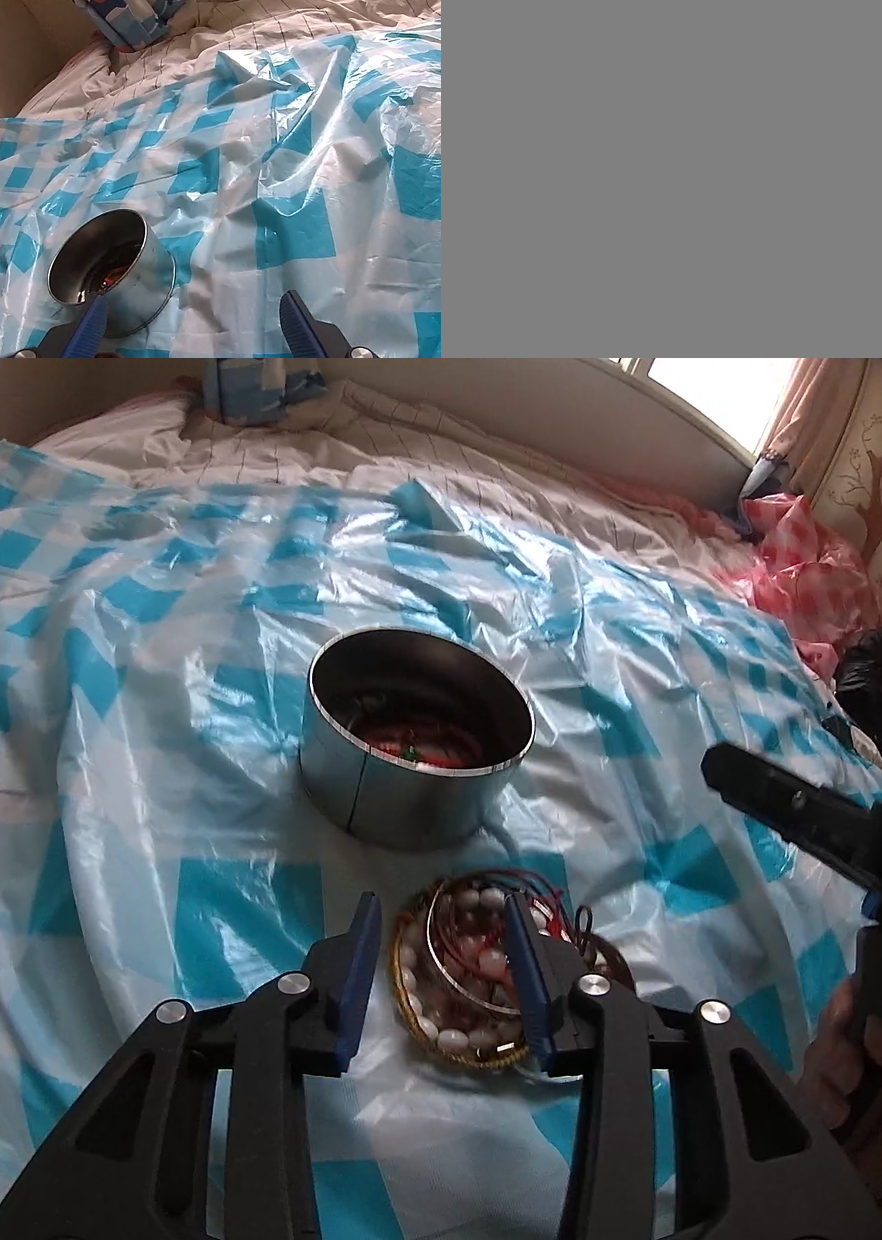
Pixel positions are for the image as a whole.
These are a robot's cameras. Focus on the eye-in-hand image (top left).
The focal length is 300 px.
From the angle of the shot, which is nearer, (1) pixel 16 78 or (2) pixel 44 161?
(2) pixel 44 161

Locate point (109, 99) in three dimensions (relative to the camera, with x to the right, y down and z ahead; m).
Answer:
(-0.269, -0.204, 0.696)

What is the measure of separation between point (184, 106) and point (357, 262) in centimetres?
39.5

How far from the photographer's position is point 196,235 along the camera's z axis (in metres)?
0.25

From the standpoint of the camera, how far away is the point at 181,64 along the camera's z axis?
25.90 inches

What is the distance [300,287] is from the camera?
164mm

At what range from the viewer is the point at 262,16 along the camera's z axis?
70.5cm

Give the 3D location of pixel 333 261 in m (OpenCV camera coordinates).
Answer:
(0.069, 0.047, 0.166)

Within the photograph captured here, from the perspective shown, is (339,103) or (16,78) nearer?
(339,103)

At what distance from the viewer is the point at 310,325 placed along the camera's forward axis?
0.09m

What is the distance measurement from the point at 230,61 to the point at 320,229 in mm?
369

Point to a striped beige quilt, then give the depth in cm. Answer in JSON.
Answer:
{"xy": [313, 2], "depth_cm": 57.7}

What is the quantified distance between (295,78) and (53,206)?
1.274ft

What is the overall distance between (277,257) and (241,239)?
0.03 m

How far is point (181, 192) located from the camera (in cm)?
30.5

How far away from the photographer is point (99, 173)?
42.9cm

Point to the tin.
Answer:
(114, 271)

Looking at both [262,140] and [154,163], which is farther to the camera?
[154,163]

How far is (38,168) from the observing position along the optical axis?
0.54m
